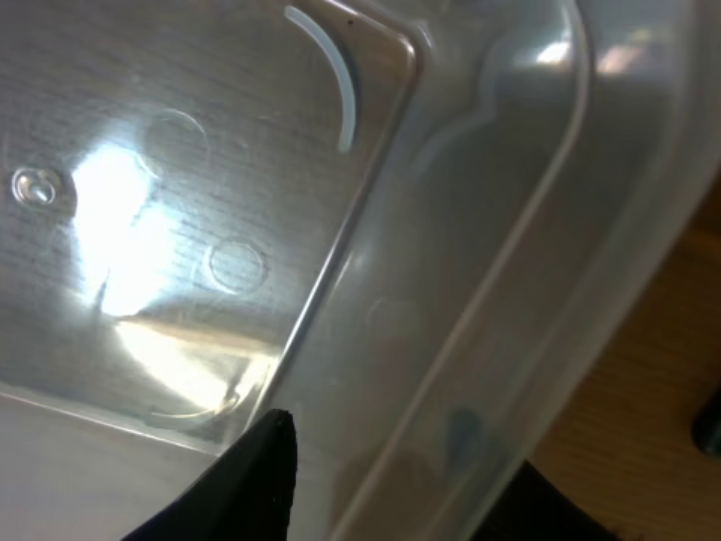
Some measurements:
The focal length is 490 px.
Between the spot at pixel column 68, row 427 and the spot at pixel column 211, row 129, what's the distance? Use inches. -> 5.0 inches
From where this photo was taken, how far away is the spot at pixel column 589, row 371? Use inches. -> 6.8 inches
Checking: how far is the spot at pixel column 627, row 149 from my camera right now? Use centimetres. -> 12.7 centimetres
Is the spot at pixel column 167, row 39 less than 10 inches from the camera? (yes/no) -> Yes
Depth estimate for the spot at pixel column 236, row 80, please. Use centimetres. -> 13.0 centimetres
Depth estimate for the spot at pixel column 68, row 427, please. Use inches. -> 7.1 inches
